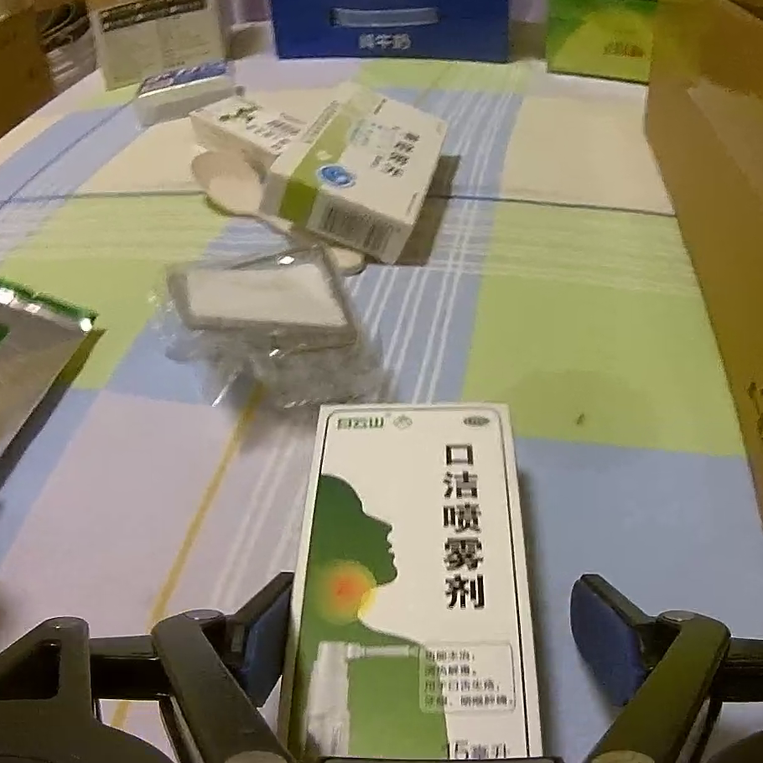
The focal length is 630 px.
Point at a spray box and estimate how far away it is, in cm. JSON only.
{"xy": [409, 656], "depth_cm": 11.5}
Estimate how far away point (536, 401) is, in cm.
22.9
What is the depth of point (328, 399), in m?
0.220
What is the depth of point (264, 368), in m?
0.209
